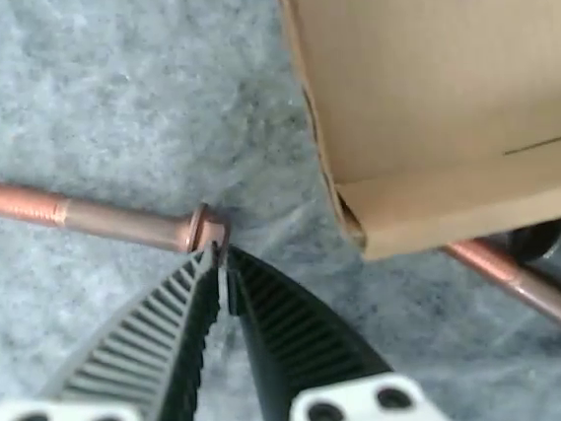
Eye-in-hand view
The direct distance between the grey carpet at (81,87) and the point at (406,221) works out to 10.4 centimetres.
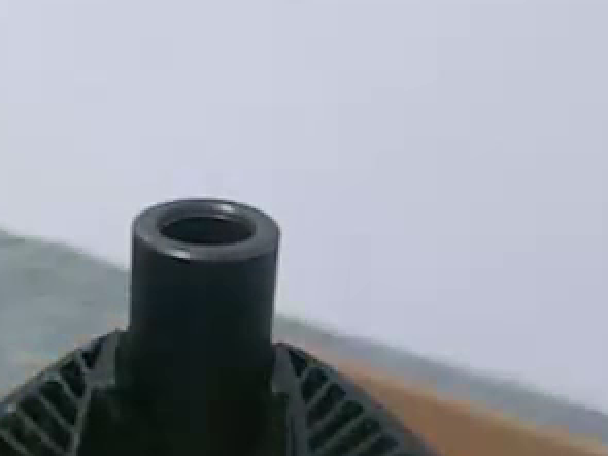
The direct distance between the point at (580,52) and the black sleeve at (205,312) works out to 31.9 centimetres.
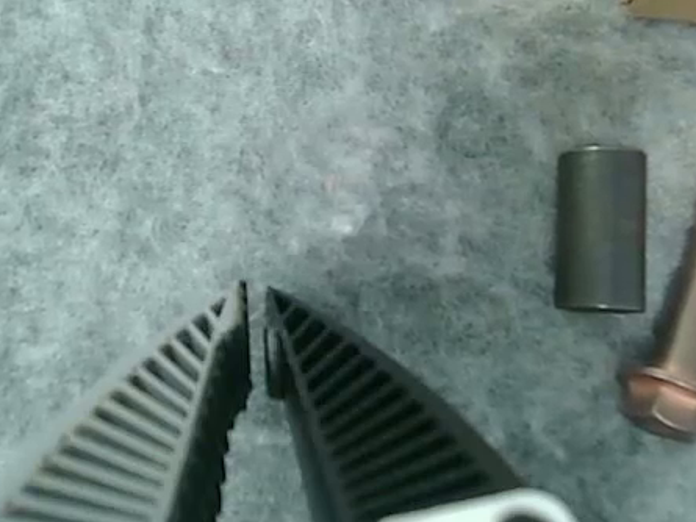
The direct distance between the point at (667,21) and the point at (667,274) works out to 5.7 centimetres.
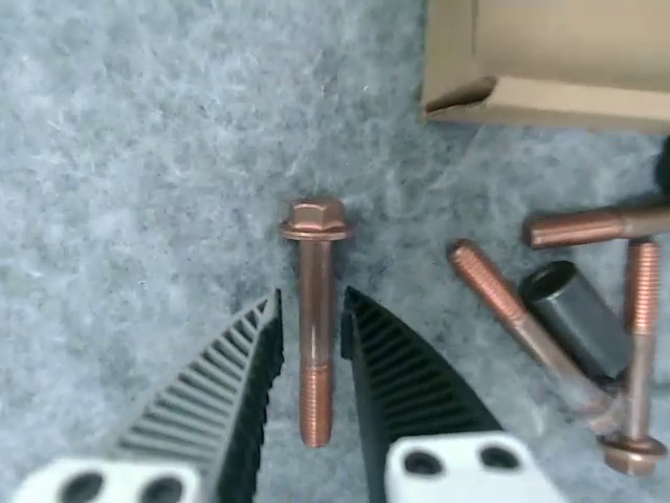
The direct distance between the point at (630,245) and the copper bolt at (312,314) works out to 10.1 centimetres.
